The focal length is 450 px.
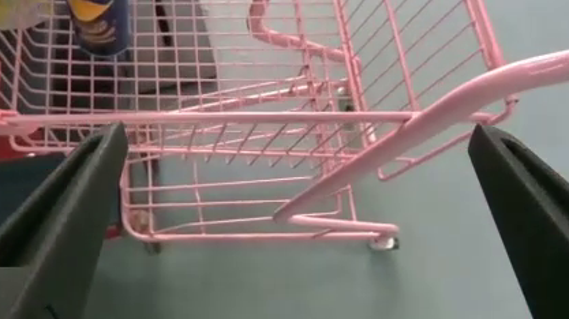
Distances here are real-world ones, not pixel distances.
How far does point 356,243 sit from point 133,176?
0.555 metres

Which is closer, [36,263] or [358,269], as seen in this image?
[36,263]

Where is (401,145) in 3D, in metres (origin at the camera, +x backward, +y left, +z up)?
(-0.405, -0.102, 0.012)

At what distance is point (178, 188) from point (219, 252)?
0.183 m

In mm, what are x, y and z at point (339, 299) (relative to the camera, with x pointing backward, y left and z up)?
(-1067, -124, -328)

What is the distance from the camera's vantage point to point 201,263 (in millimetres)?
1051

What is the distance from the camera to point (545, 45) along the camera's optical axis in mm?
1385

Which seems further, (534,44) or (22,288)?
(534,44)

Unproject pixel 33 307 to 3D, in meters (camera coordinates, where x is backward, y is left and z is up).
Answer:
(-0.069, 0.039, -0.023)

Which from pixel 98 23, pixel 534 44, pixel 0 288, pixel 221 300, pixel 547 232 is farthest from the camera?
pixel 534 44

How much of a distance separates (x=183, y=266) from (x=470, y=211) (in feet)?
2.382

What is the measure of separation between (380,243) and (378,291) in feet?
0.428

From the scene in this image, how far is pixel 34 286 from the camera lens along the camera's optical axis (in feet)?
0.226

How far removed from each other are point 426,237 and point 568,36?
806 mm

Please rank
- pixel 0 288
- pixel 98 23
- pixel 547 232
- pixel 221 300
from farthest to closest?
pixel 221 300
pixel 98 23
pixel 547 232
pixel 0 288

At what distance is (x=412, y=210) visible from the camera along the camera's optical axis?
1.155 meters

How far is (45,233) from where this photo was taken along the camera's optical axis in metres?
0.079

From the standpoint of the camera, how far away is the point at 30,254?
0.076m

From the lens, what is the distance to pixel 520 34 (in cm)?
138.5

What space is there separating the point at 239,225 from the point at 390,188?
1.309 ft

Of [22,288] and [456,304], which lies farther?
[456,304]

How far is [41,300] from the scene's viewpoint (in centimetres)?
7.1

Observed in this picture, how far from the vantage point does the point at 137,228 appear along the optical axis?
953 millimetres
